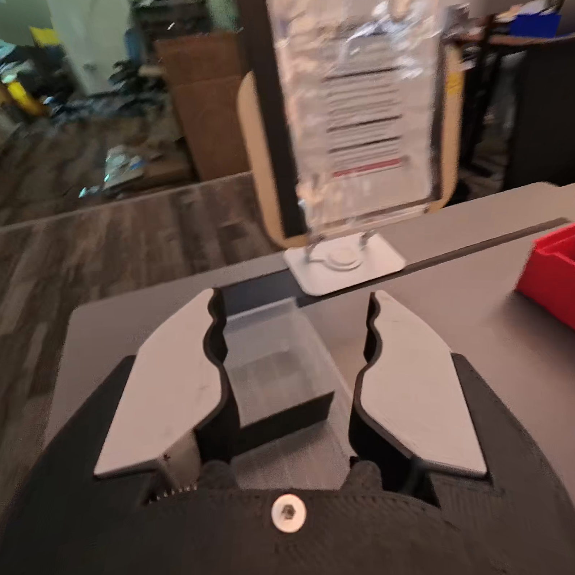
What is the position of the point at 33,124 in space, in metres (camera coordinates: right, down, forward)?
(-3.920, -2.473, 4.910)

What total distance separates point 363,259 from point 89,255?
2.08 meters

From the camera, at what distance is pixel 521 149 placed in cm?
90.4

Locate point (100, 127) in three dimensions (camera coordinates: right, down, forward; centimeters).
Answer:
(-265.0, -223.4, 448.3)

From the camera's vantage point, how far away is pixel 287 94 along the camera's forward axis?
15.63 inches

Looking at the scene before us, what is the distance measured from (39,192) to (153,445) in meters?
3.80

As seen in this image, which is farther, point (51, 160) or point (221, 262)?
point (51, 160)

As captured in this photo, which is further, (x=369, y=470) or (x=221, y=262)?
(x=221, y=262)

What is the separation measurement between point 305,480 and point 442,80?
581mm

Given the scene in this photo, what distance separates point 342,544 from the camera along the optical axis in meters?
0.04

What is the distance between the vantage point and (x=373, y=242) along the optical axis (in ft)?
2.18

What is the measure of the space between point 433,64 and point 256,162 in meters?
0.29

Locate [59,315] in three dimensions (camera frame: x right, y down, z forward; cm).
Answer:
(-124.7, 16.8, 164.3)

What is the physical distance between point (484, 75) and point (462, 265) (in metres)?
2.36

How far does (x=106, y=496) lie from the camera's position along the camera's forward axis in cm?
5.4

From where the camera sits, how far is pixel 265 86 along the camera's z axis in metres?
0.39

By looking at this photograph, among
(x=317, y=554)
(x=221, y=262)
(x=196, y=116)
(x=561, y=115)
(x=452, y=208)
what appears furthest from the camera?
(x=196, y=116)

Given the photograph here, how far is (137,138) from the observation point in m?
3.18

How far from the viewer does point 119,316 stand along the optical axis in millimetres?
563

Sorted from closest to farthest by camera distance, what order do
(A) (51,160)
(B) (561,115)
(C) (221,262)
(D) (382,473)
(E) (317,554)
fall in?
(E) (317,554), (D) (382,473), (B) (561,115), (C) (221,262), (A) (51,160)

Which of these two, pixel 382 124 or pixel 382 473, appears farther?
pixel 382 124

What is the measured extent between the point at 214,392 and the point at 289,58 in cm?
43.4

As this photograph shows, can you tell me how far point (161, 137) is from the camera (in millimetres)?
3061
